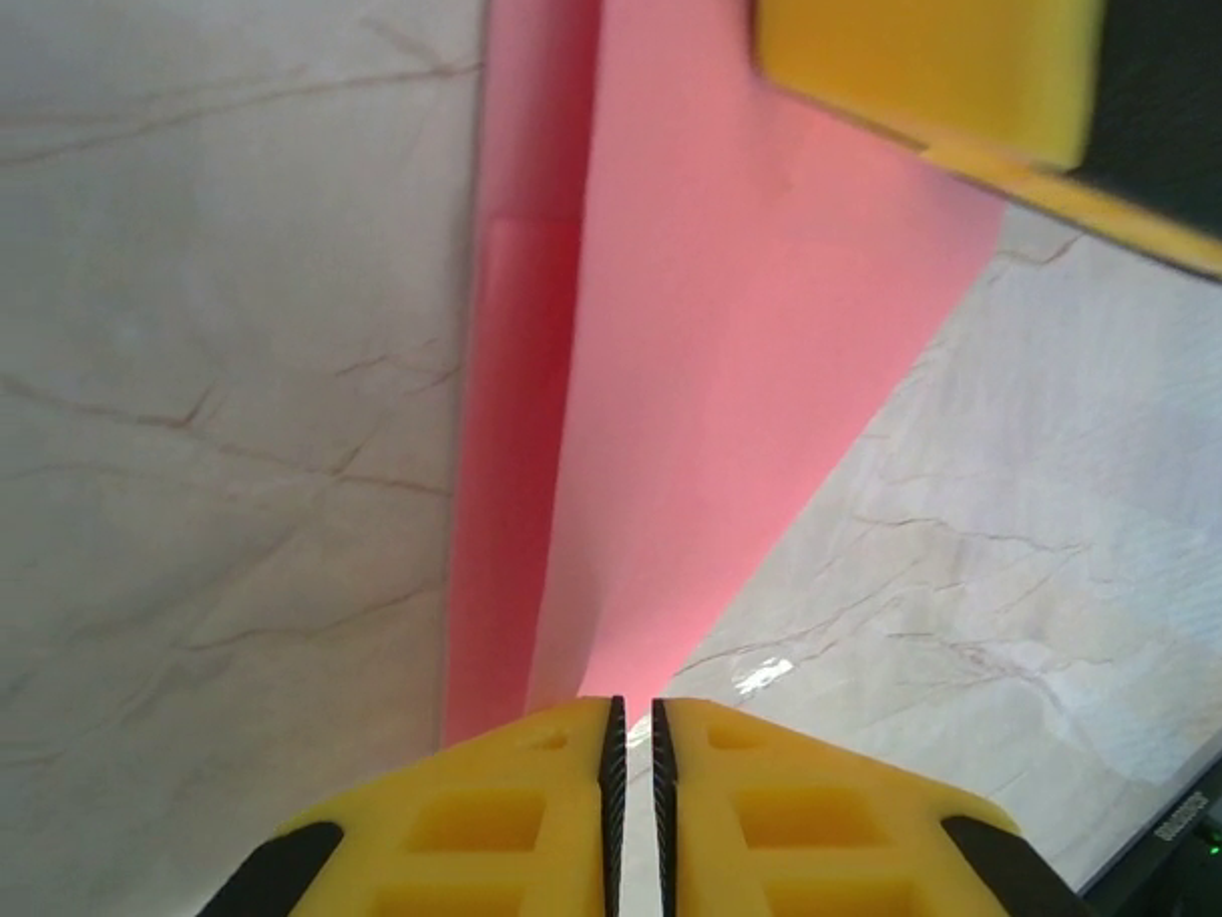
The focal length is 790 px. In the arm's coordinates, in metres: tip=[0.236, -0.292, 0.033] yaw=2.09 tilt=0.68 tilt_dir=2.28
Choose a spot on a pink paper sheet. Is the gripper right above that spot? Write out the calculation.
Pink paper sheet: pixel (774, 254)
Going straight down, the gripper lands at: (598, 701)
Error right in the picture: about 0.029 m
Error up in the picture: about 0.053 m
Picture right, in the arm's axes = (cos(yaw), sin(yaw)) = (cos(2.09), sin(2.09)) = (-0.496, 0.868)
Picture up, in the arm's axes = (-sin(yaw), cos(yaw)) = (-0.868, -0.496)
Move = error right * picture right + error up * picture up = 0.029 * (-0.496, 0.868) + 0.053 * (-0.868, -0.496) = (-0.060, -0.001) m
Target = tip + move = (0.236, -0.292) + (-0.060, -0.001) = (0.176, -0.293) m
Length of the move = sqrt((-0.060)^2 + (-0.001)^2) = 0.060 m
Lined up (within 0.02 m)? 0.060 >= 0.02, so no
